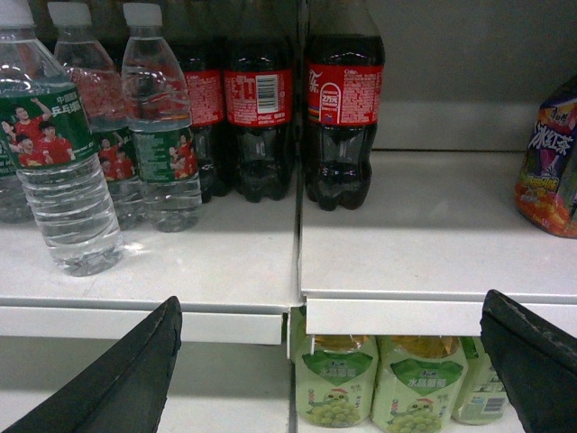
**The spot at pixel (54, 133) further away than the purple packet at (551, 170)?**
No.

**depth of the spot at pixel (145, 51)**
Roughly 32.7 cm.

**The spot at pixel (169, 329) is how far from the camera?**
Somewhere near 9.2 cm.

**Let me know the depth of the spot at pixel (356, 390).**
Roughly 42.7 cm.

